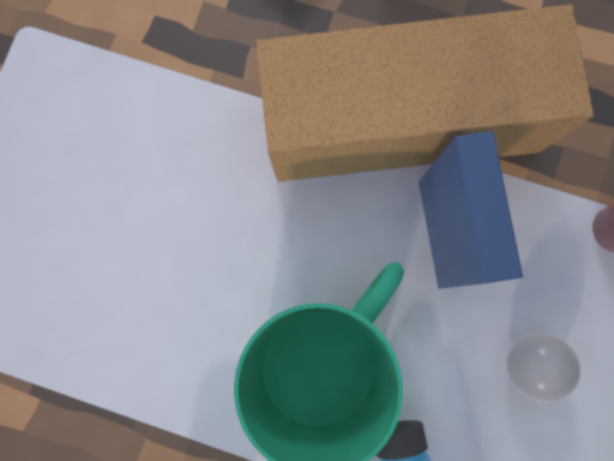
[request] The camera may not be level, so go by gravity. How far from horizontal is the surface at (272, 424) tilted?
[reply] 86°.
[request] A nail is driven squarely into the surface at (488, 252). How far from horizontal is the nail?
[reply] 90°.
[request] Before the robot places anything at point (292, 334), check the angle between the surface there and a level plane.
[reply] 0°.
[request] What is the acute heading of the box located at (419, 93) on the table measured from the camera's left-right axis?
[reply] 6°.
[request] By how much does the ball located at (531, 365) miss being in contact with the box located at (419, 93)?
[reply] 11.2 cm.
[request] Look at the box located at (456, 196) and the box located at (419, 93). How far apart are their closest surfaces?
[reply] 0.9 cm.
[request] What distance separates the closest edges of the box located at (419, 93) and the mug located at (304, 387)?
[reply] 6.3 cm.
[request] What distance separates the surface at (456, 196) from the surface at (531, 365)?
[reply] 10.9 cm.
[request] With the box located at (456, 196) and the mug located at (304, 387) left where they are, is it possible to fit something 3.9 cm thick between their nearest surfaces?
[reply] No.
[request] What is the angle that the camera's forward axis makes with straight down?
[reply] 8°.
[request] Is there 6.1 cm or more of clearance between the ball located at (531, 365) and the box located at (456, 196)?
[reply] No.
